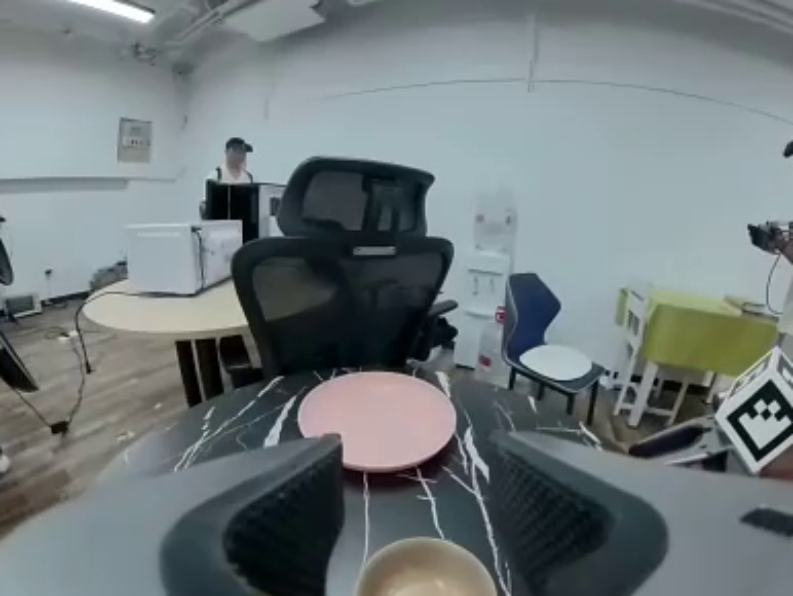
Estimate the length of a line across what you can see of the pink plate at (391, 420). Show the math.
True size ≈ 24.1 cm
Opposite edges: (298, 422), (455, 422)
Apparent size = 455 - 298 = 157 px
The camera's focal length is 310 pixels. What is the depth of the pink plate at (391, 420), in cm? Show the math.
Depth = focal length * true size / apparent size = 310 * 24.1 / 157 = 47.6 cm
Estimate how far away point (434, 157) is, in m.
2.250
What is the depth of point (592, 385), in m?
1.356
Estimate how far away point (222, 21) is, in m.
2.169
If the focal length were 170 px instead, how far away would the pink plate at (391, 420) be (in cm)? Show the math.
Depth = focal length * true size / apparent size = 170 * 24.1 / 157 = 26.1 cm
